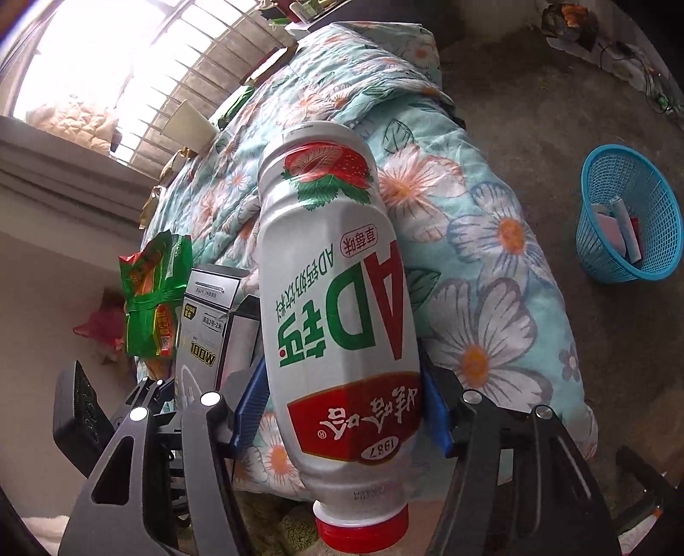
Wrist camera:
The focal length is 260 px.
Input: From the camera's point of view, is the spot at (221, 318) or the spot at (202, 167) farther away?
Output: The spot at (202, 167).
Input: From the camera's point of view, is the spot at (498, 418) or the spot at (355, 78) farther away?
Output: The spot at (355, 78).
Input: From the camera's point of view, is the spot at (208, 276) or the spot at (397, 153) farther away?
Output: The spot at (208, 276).
Input: What's the length of the vector from the spot at (153, 394) to the spot at (397, 153)?
Output: 0.290 m.
